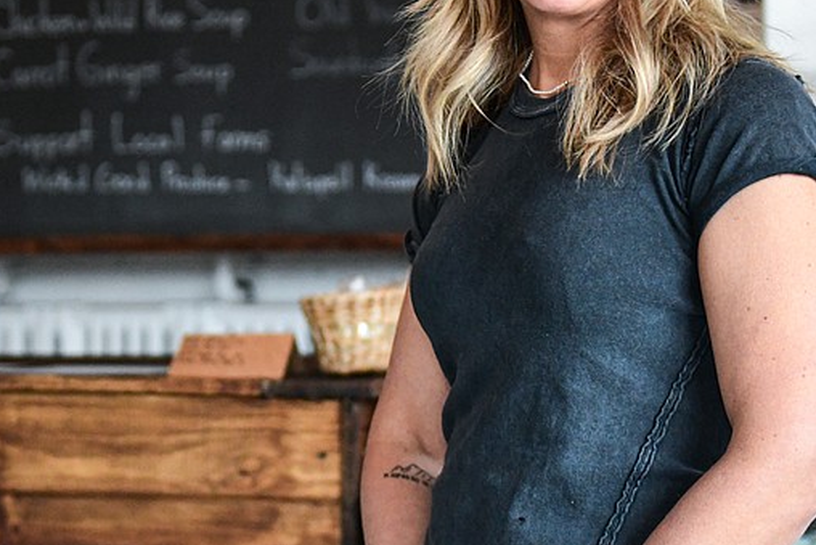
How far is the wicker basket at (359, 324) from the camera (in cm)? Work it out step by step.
Opposite edges: (300, 301), (403, 300)
Real span ≈ 14.5 cm
Span in the image = √((403 - 300)² + (301 - 300)²) = 103 px
Focal length ≈ 1780 px
Distance = focal length · real span / span in the image = 1780 · 14.5 / 103 = 250.6 cm
